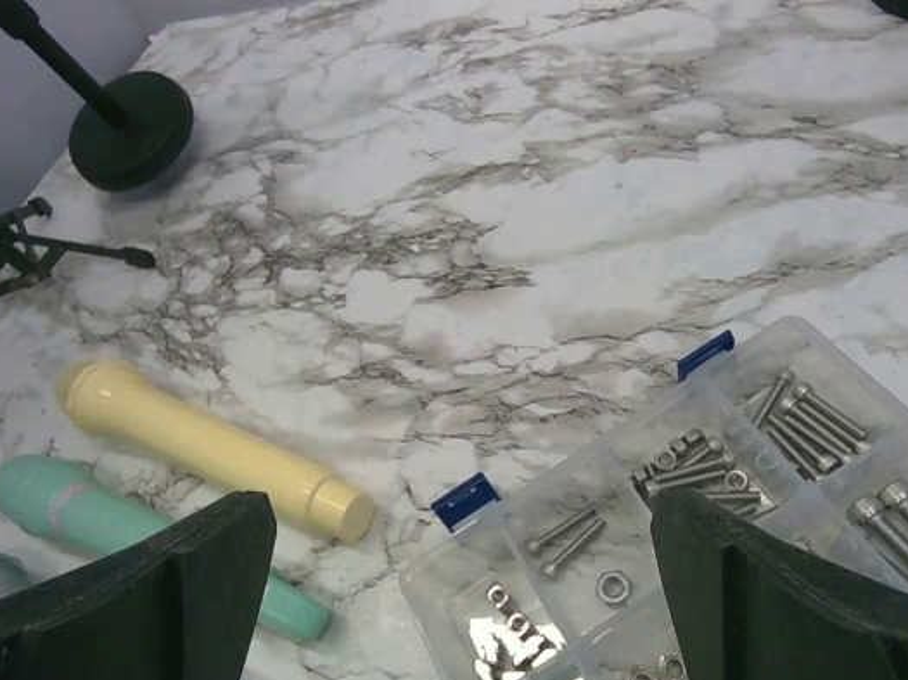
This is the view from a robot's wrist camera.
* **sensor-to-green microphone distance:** 37 cm
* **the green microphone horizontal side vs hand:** left
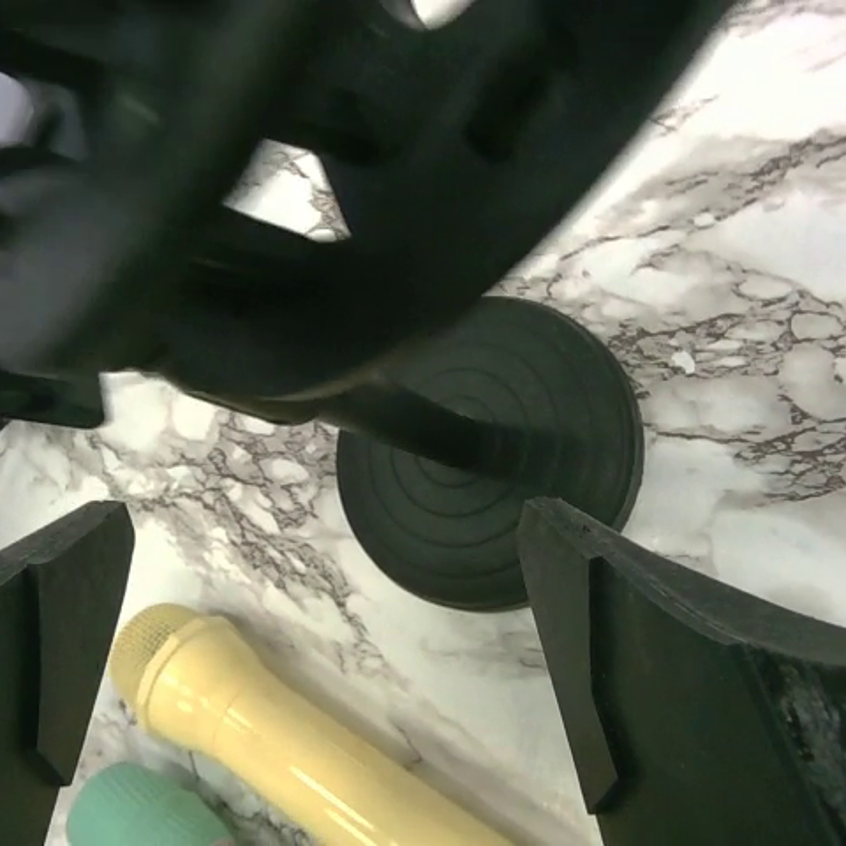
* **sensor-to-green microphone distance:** 26 cm
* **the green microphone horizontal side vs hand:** left
